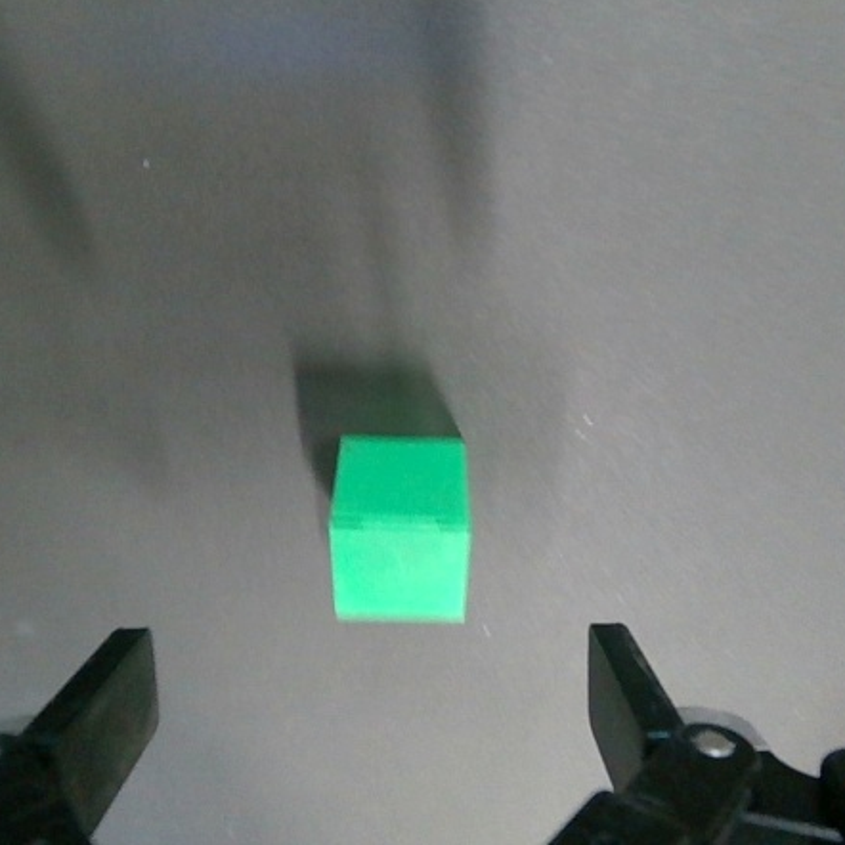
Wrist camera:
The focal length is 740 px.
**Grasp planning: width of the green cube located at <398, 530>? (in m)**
0.034 meters.

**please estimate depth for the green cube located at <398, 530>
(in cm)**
18.2 centimeters.

